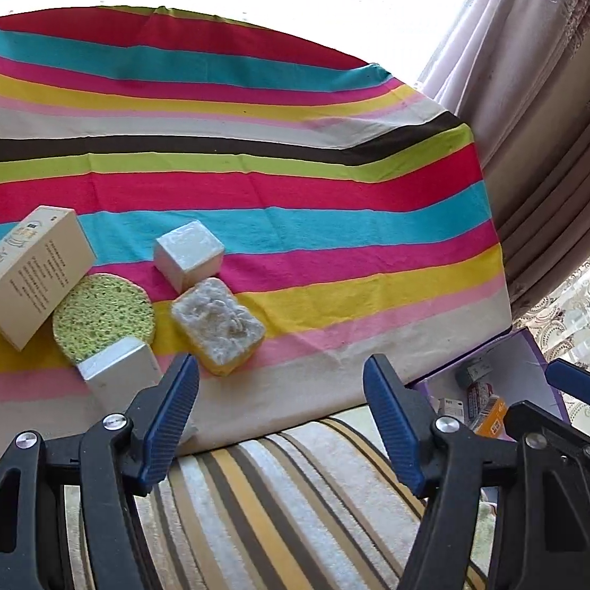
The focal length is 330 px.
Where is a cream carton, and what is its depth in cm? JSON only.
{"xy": [27, 274], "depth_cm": 16.3}
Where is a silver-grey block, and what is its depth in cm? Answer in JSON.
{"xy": [121, 370], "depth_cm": 16.2}
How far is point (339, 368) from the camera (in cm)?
26.7
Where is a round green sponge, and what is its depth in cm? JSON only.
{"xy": [105, 317], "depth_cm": 20.8}
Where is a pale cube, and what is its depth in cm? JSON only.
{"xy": [190, 253], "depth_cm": 24.5}
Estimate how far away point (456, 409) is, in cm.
35.9
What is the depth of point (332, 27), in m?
0.538
